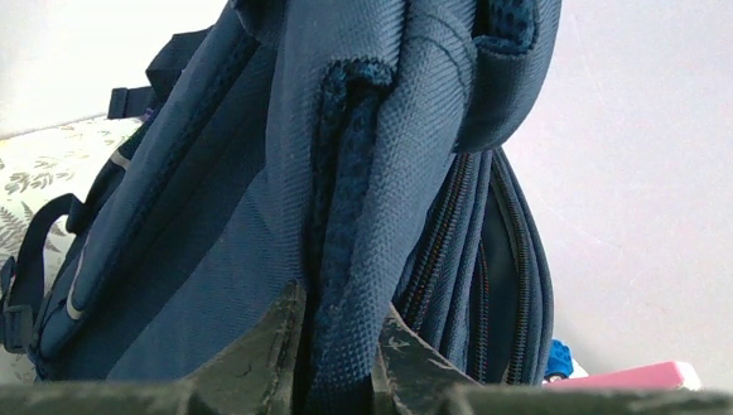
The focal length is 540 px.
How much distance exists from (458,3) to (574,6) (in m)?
0.705

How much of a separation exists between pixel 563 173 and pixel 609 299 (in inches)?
8.21

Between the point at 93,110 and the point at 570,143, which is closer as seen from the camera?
the point at 93,110

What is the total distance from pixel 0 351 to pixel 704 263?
82.2 centimetres

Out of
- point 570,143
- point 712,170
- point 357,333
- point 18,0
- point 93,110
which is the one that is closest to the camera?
point 357,333

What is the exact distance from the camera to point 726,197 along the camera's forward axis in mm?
714

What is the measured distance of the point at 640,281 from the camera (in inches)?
31.50

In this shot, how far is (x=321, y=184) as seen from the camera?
105mm

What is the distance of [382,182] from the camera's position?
0.097 metres

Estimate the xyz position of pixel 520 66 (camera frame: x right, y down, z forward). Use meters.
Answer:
(0.030, -0.028, 0.110)

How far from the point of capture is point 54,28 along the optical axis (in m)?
0.473

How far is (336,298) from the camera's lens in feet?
0.311

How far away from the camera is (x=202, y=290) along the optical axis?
0.159m

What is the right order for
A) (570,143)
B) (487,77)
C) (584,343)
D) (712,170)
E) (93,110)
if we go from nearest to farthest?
1. (487,77)
2. (93,110)
3. (712,170)
4. (570,143)
5. (584,343)

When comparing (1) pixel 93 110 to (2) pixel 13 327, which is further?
(1) pixel 93 110

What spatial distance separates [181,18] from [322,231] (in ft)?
1.817

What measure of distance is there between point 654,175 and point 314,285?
2.478 ft

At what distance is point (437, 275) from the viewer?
15.5cm

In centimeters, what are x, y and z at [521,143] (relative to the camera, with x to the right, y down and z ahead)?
(22.9, -9.5, 81.6)

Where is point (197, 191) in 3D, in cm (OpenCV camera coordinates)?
(-5.8, -0.5, 18.2)

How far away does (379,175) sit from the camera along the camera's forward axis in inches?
3.84

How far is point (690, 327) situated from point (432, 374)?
851mm
